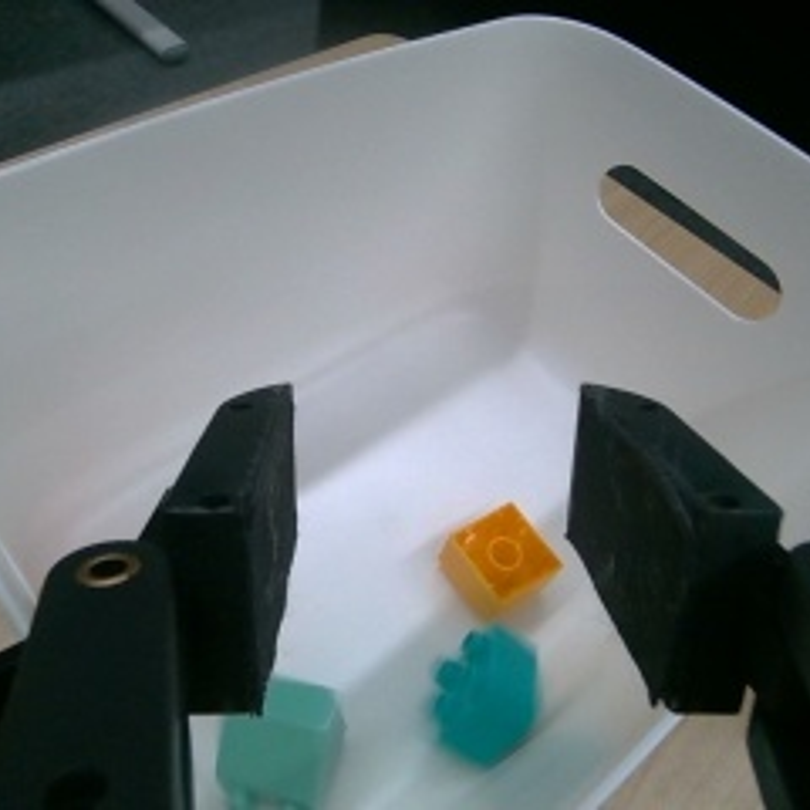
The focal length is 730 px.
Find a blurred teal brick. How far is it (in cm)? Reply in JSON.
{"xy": [484, 693], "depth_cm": 24.0}
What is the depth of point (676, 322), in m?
0.294
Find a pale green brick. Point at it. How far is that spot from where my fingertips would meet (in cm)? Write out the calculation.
Where the fingertips would meet: at (432, 447), depth ≈ 11.2 cm
Pale green brick: at (278, 740), depth ≈ 21.8 cm
Forward = object depth - fingertip depth = 21.8 - 11.2 = 10.6 cm
Right of the fingertips ≈ -3.6 cm
Down from the fingertips ≈ 9.4 cm
Straight-line distance = sqrt(forward^2 + right^2 + down^2) = sqrt(10.6^2 + (-3.6)^2 + 9.4^2) = 14.6 cm
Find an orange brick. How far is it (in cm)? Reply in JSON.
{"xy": [504, 555], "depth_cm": 27.5}
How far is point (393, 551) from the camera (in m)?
0.288
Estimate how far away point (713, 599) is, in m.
0.074
